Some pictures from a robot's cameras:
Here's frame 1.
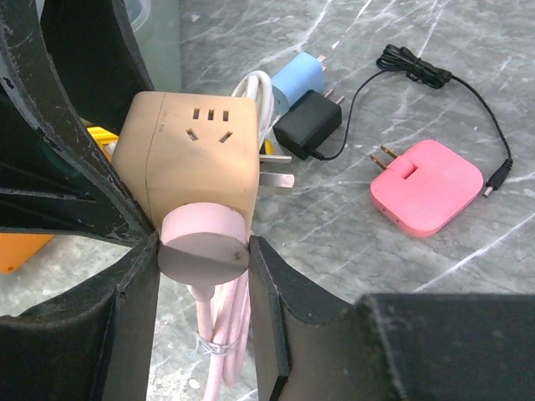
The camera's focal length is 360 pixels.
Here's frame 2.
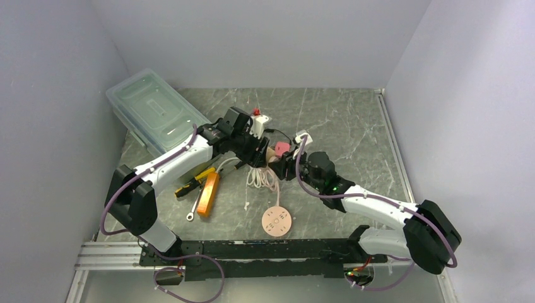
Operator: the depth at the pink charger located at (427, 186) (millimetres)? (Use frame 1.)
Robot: Approx. 260 mm.
